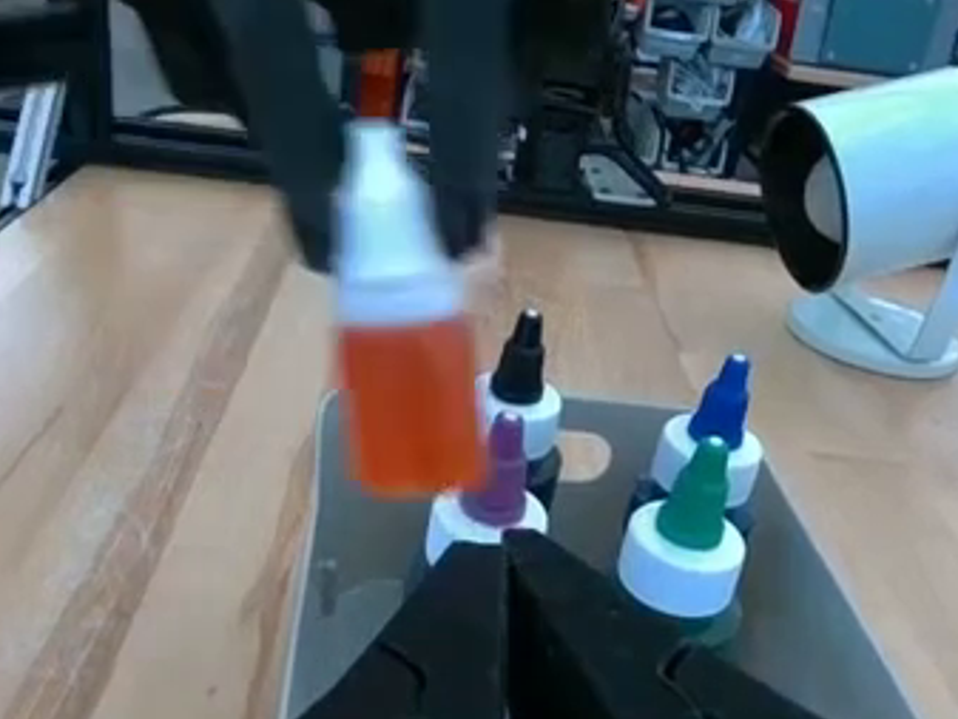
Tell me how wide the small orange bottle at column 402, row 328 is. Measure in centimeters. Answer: 1.6
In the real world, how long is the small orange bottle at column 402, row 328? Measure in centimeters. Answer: 5.0
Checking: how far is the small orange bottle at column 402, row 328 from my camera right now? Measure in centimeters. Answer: 11.8
